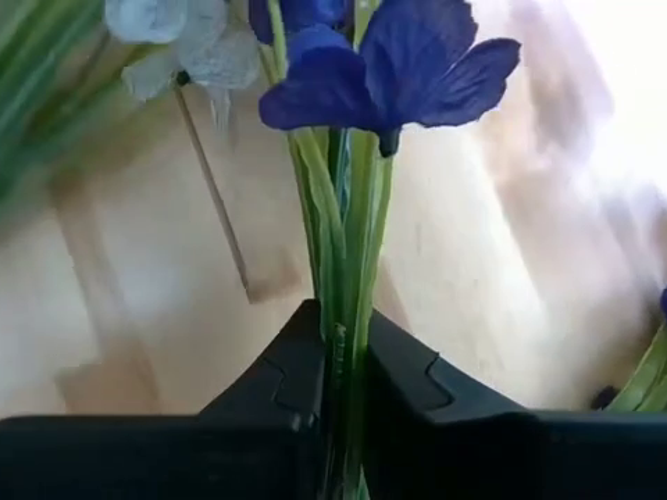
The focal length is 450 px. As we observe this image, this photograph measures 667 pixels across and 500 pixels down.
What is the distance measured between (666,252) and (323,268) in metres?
0.14

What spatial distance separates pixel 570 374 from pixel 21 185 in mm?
175

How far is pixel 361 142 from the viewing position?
0.298ft

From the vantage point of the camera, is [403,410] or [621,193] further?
[621,193]

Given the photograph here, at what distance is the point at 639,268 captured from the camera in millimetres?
160

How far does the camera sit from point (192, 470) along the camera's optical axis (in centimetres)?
3.4

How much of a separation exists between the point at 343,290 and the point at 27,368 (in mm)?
92

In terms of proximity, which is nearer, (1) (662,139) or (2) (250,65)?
(2) (250,65)

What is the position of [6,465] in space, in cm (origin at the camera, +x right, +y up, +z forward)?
(-2.5, -1.6, 3.2)

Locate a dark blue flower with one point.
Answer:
(392,63)

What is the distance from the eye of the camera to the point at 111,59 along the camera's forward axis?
0.398ft

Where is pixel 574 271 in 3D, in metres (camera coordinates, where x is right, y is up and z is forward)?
(0.079, -0.007, 0.155)

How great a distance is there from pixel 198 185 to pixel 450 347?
9.2cm

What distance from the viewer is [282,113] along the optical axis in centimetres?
8.5

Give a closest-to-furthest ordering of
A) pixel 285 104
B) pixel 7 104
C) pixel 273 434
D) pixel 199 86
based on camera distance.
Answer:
pixel 273 434
pixel 285 104
pixel 7 104
pixel 199 86

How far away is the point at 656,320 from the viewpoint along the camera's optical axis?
0.522 ft

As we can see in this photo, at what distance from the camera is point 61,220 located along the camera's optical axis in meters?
0.12

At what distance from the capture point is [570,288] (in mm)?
154
